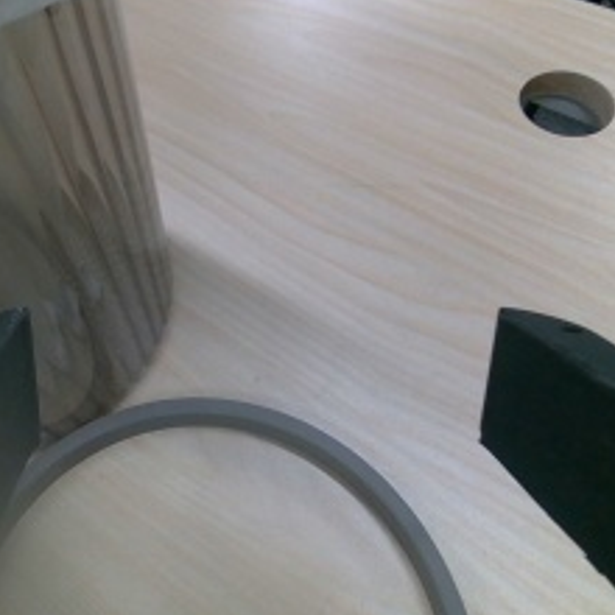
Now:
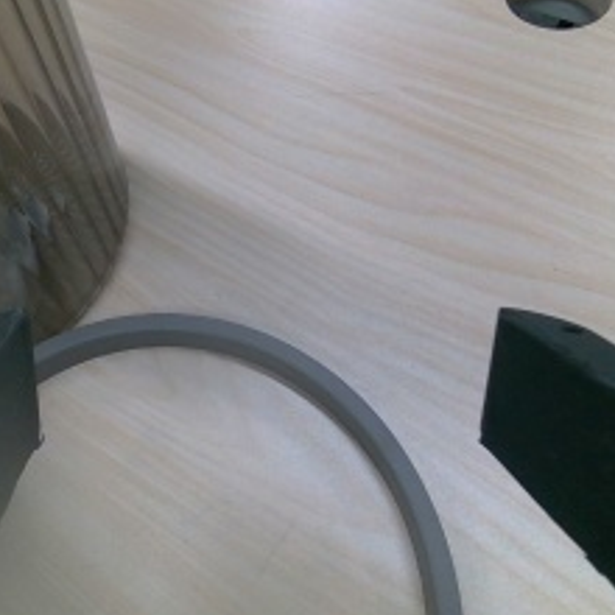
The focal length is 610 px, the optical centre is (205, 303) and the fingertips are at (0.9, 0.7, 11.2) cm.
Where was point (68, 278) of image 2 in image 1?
[118, 354]
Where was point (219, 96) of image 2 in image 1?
[257, 181]
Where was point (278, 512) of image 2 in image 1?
[315, 590]
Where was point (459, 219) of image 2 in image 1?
[478, 316]
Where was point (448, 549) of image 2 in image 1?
out of view
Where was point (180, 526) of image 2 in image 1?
[224, 600]
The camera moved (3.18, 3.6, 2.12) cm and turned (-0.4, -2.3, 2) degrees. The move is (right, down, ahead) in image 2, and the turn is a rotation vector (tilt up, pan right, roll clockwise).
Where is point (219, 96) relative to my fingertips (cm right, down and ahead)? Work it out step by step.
Match in image 1: (257, 181)
Lens distortion: small
Corrected for the turn = (257, 181) rotated by (0.4, 2.3, -2) degrees = (277, 174)
Disparity in y = 174 - 96 = 78 px
Pixels from centre = 174 - 303 = -129 px
Depth = (focal length × move down - pixels from centre × move ahead) / disparity = (610 × 3.6 - (-129) × 2.12) / 78 = (2196 - (-273.48)) / 78 = 2469.48 / 78 = 31.7 cm
Right of the camera = (x - centre x) × depth / focal length = (219 - 205) × 31.7 / 610 = 0.7 cm
Down from the camera = (y - centre y) × depth / focal length = (96 - 303) × 31.7 / 610 = -10.8 cm
Offset = (right, down, depth) - fingertips = (0.7, -10.8, 31.7) - (0.9, 0.7, 11.2) = (-0.2, -11.5, 20.5) cm
Between the fingers? no
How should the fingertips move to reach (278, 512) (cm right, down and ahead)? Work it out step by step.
Match in image 1: (315, 590)
Lens distortion: small
Corrected for the turn = (315, 590) rotated by (0.4, 2.3, -2) degrees = (350, 583)
Disparity in x = 350 - 278 = 72 px
Pixels from centre = 350 - 205 = 145 px
Depth = (focal length × move right - pixels from centre × move ahead) / disparity = (610 × 3.18 - 145 × 2.12) / 72 = (1939.8 - 307.4) / 72 = 1632.4 / 72 = 22.7 cm
Right of the camera = (x - centre x) × depth / focal length = (278 - 205) × 22.7 / 610 = 2.7 cm
Down from the camera = (y - centre y) × depth / focal length = (512 - 303) × 22.7 / 610 = 7.8 cm
Offset = (right, down, depth) - fingertips = (2.7, 7.8, 22.7) - (0.9, 0.7, 11.2) = (1.8, 7.1, 11.5) cm
Between the fingers? no
